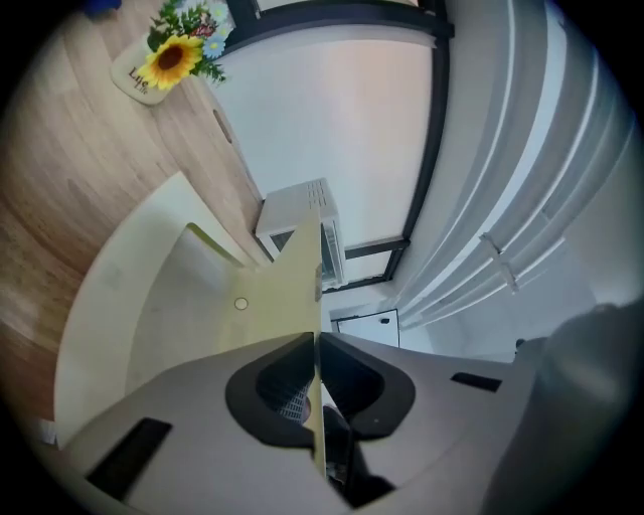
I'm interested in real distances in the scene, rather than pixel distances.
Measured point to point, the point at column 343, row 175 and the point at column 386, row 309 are 2.356 meters apart.
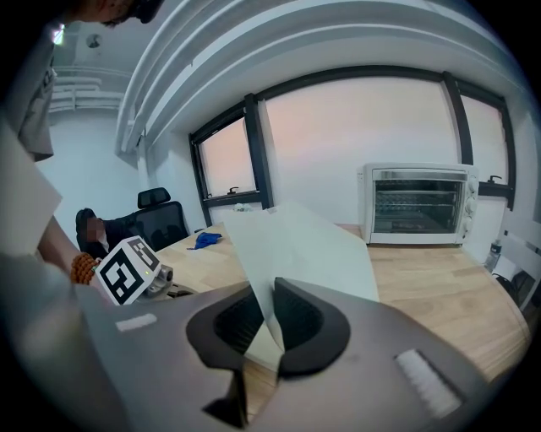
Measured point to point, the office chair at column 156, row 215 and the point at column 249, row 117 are 1.266 meters apart.
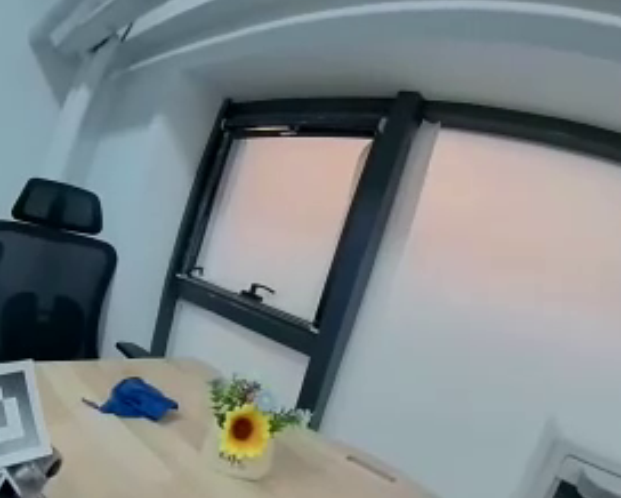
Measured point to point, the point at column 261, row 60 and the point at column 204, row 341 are 1.137 meters apart.
